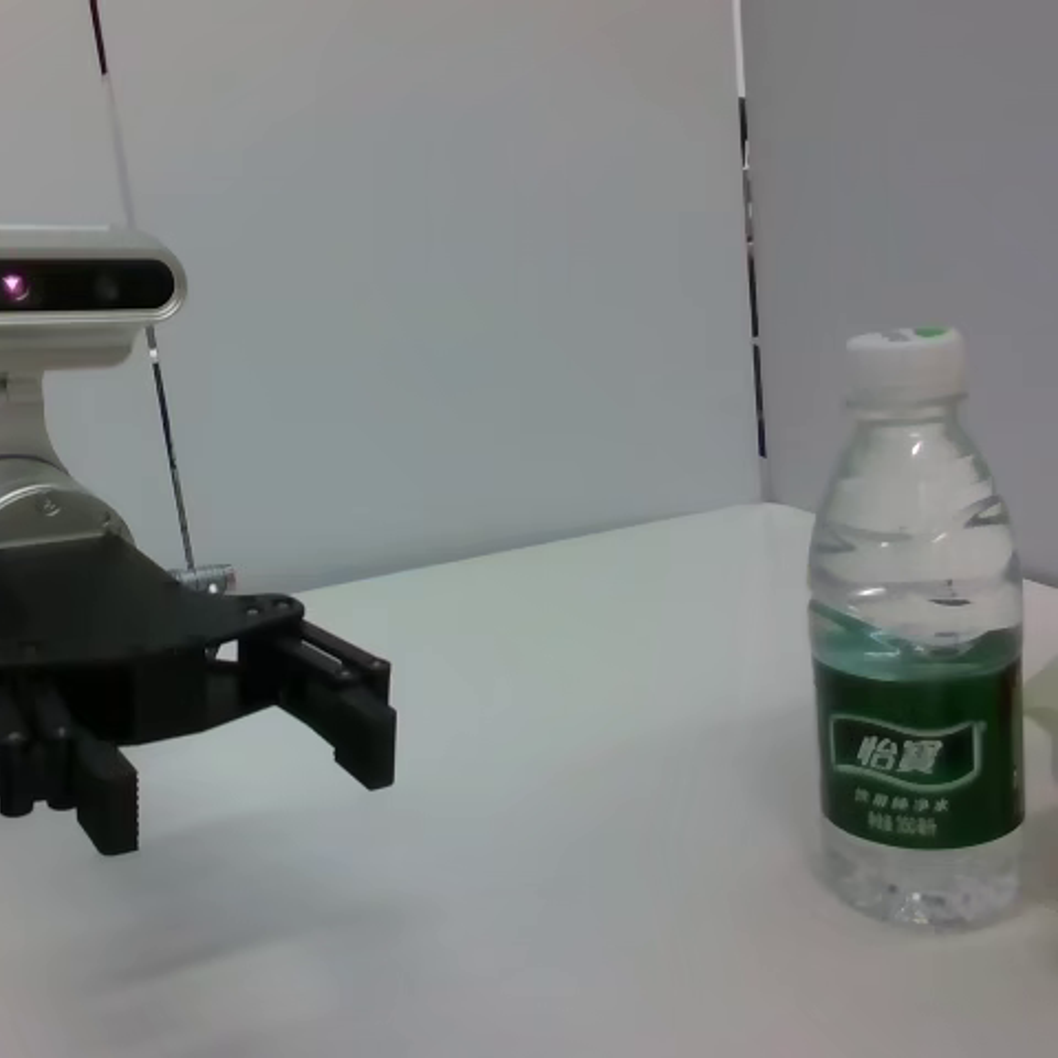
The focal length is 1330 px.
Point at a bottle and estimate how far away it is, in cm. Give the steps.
Pixel: (915, 686)
Opposite edges: (909, 329), (922, 926)
Apparent size = √((922 - 909)² + (926 - 329)²) = 597 px
Actual size ≈ 18.3 cm
Distance from the camera = focal length × actual size / apparent size = 1330 × 18.3 / 597 = 40.8 cm
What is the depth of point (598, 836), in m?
0.501
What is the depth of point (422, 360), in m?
0.875
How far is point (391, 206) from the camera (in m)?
0.848
